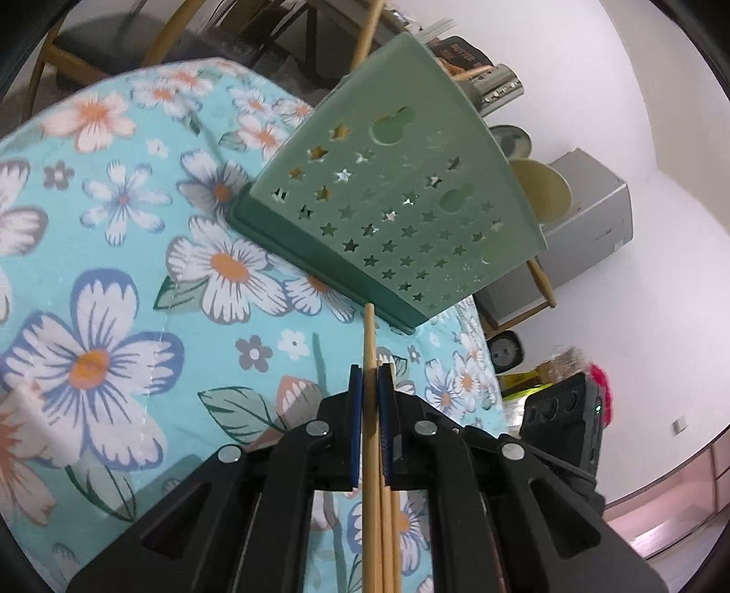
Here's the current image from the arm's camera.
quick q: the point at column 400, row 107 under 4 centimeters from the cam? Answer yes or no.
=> No.
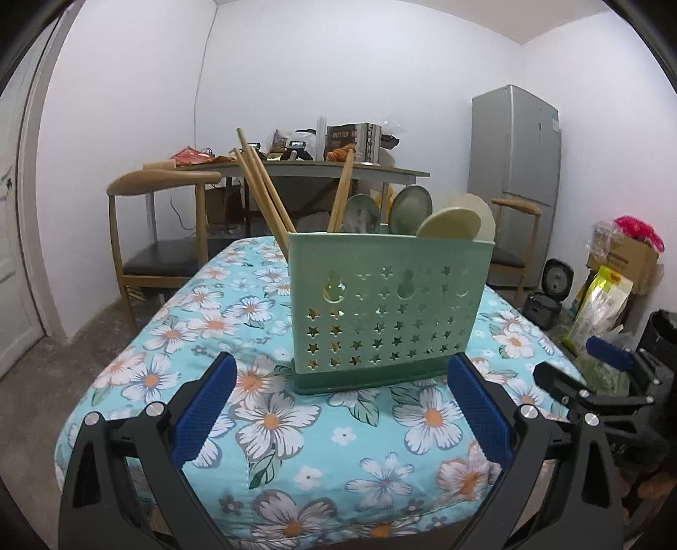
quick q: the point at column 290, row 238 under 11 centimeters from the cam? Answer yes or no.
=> No.
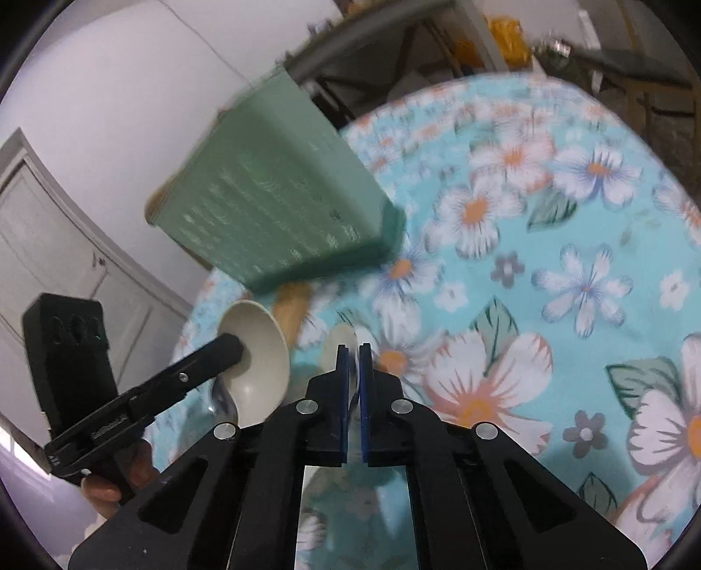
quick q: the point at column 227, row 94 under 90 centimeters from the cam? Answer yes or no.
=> No.
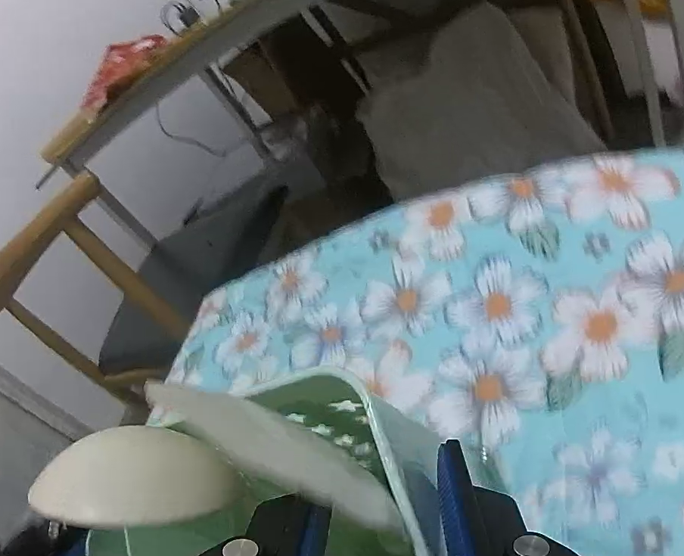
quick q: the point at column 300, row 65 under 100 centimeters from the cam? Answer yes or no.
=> No.
